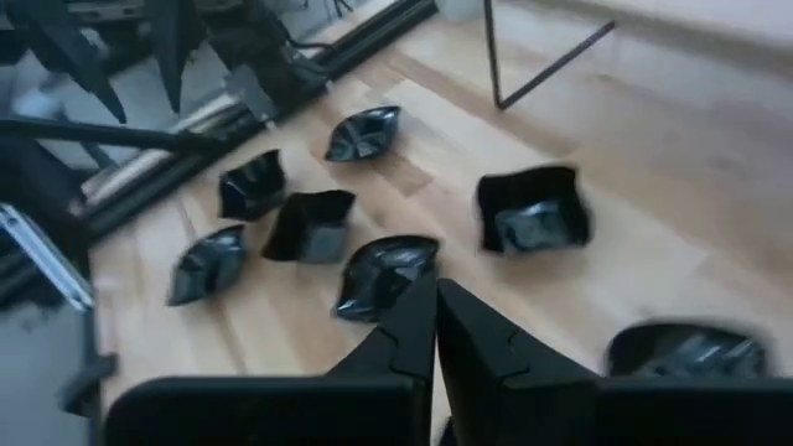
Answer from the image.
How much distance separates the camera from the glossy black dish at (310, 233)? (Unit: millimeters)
It's roughly 424 millimeters from the lens.
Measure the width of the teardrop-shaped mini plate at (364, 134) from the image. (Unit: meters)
It measures about 0.084 meters.
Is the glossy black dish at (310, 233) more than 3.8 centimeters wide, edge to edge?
Yes.
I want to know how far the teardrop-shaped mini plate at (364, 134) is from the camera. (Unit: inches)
Depth: 18.8 inches.
